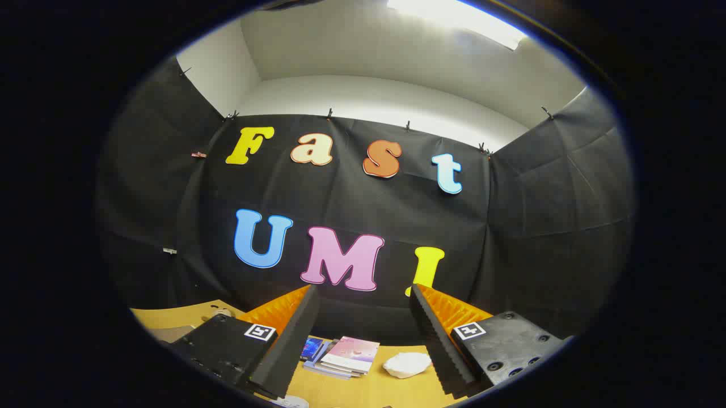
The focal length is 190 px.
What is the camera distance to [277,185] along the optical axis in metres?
0.920

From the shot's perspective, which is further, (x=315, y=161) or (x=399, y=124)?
(x=399, y=124)

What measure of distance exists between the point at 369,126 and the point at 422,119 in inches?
17.60

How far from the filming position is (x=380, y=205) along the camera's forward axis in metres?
0.913

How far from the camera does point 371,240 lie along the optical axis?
854 mm

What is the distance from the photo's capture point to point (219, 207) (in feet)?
2.811

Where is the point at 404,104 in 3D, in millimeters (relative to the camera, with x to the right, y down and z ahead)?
(298, -994, 1254)

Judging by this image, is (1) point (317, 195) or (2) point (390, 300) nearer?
(2) point (390, 300)

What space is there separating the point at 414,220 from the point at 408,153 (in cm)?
45.8

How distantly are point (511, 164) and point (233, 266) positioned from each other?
5.675 feet

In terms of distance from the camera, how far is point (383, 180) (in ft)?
3.148

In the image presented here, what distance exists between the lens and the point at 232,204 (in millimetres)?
868

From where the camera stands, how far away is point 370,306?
29.66 inches

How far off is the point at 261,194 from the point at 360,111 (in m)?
0.959

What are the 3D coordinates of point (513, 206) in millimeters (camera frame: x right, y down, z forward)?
(786, -30, 781)

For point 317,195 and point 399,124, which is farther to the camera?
point 399,124

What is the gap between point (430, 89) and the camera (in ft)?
4.488

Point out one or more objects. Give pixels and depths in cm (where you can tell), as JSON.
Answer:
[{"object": "table", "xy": [363, 388]}, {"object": "bright ceiling light", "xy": [454, 19]}, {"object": "white wall", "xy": [369, 97], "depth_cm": 126.3}, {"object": "small square black-and-white marker", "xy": [260, 331], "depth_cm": 5.5}]
